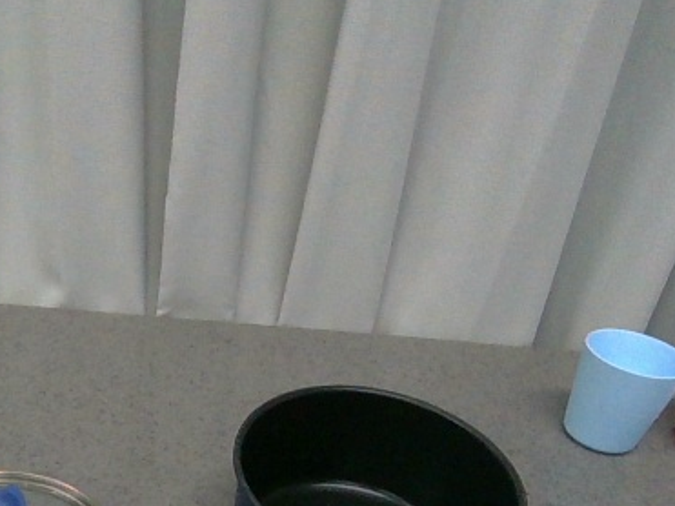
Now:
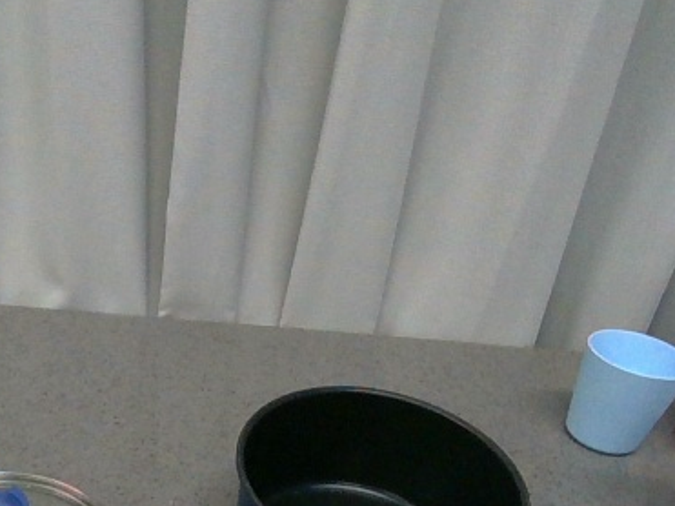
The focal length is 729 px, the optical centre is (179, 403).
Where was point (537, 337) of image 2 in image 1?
[535, 336]
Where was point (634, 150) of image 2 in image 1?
[632, 149]
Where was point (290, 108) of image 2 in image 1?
[288, 107]
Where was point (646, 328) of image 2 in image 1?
[644, 327]
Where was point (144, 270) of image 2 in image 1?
[142, 269]
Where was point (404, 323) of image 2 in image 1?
[402, 322]
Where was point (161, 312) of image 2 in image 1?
[159, 310]
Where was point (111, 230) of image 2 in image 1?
[110, 229]
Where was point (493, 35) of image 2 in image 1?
[492, 34]
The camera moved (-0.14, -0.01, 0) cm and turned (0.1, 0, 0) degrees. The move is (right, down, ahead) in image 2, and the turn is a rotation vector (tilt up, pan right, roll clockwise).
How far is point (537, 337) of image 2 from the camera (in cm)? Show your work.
Match in image 1: (535, 336)
Lens distortion: small
With the camera's turn undone = (535, 336) rotated by (-0.1, 0, 0) degrees = (535, 337)
Parallax in x = 535 - 537 = -2 px, too small to triangulate
Depth ≈ 76.6 cm
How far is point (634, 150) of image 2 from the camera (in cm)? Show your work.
Match in image 1: (632, 149)
Lens distortion: small
With the camera's turn undone = (632, 149) rotated by (-0.1, 0, 0) degrees = (632, 150)
Parallax in x = 632 - 634 = -2 px, too small to triangulate
Depth ≈ 65.6 cm
